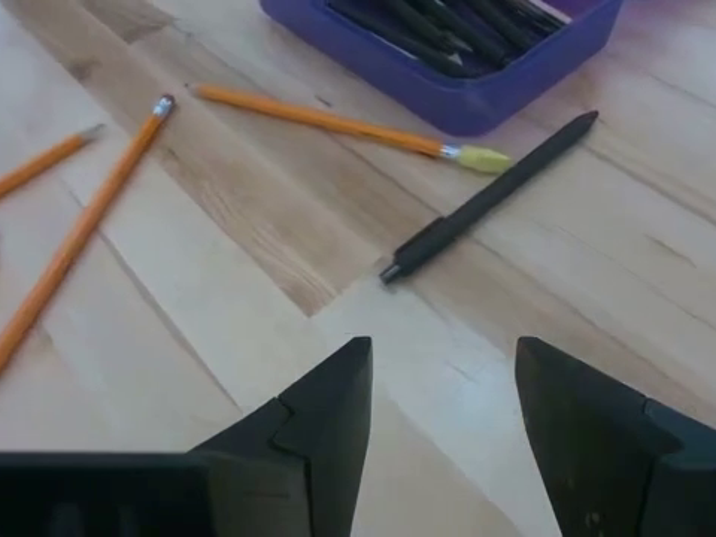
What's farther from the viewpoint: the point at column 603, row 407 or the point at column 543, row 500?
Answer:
point at column 543, row 500
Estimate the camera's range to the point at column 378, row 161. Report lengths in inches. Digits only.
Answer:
9.9
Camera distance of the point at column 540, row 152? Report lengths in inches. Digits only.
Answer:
9.0
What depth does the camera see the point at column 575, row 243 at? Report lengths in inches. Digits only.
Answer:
8.2
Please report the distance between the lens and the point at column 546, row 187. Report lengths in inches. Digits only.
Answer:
8.9
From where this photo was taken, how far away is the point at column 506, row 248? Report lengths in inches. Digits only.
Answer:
8.3
